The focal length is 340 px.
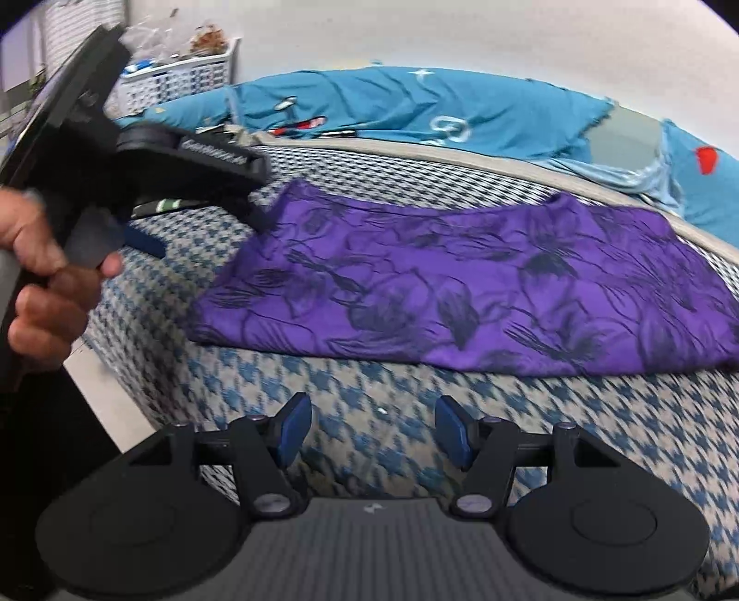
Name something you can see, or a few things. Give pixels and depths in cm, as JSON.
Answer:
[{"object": "teal printed blanket", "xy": [415, 110], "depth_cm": 55.0}, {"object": "white basket", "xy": [184, 78], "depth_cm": 65.1}, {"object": "houndstooth bed cover", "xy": [369, 393], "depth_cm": 20.5}]

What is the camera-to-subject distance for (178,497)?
51 millimetres

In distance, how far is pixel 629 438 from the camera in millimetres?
160

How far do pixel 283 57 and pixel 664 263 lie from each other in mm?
954

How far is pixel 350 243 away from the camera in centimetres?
31.6

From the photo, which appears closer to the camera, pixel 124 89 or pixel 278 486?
pixel 278 486

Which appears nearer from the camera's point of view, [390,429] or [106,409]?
[390,429]

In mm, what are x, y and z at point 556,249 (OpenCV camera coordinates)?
(160, -61, 262)

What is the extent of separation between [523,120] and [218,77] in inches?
33.20

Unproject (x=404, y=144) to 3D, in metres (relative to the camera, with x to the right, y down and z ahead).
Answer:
(0.062, -0.326, 0.576)

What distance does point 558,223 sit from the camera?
292 mm

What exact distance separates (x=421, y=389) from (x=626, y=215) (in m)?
0.310

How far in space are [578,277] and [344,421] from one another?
8.14 inches

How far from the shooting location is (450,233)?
1.085 feet

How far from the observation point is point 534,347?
20.9cm

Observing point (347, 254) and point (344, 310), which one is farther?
point (347, 254)

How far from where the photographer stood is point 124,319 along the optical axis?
0.292m

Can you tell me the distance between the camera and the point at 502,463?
6.9 cm
